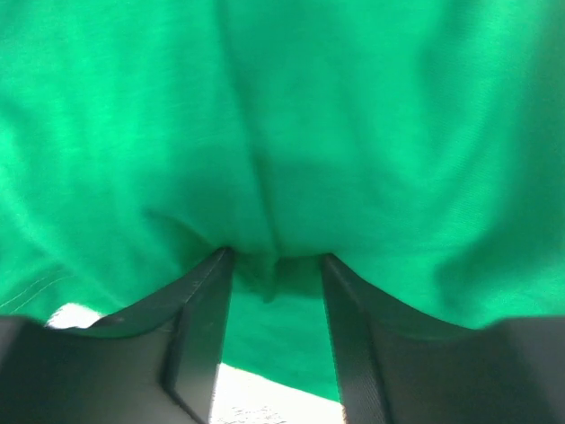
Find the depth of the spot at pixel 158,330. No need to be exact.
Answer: About 7 cm
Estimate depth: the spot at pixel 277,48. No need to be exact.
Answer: About 10 cm
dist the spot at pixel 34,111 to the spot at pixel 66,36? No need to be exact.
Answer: About 3 cm
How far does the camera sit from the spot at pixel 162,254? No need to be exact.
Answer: About 14 cm
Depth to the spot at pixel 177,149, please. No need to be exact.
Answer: About 12 cm
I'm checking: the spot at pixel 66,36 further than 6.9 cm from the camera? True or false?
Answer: True
